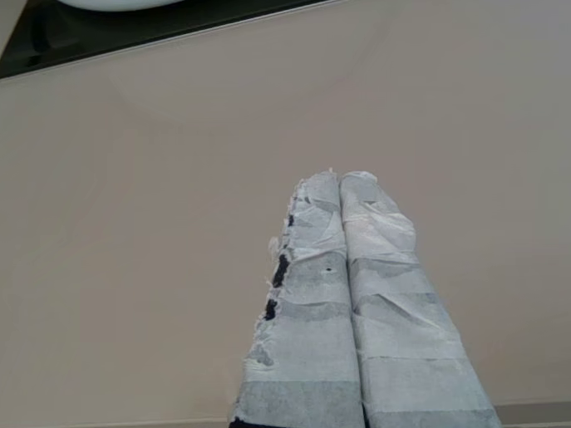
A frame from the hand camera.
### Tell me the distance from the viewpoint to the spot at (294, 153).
11.9in.

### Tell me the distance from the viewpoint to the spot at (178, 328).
10.1in.

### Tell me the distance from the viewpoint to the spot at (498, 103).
11.2in.

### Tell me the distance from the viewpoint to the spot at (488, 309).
8.8in.

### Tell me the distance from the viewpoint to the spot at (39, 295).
11.5in.

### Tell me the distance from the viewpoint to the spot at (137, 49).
16.1in.

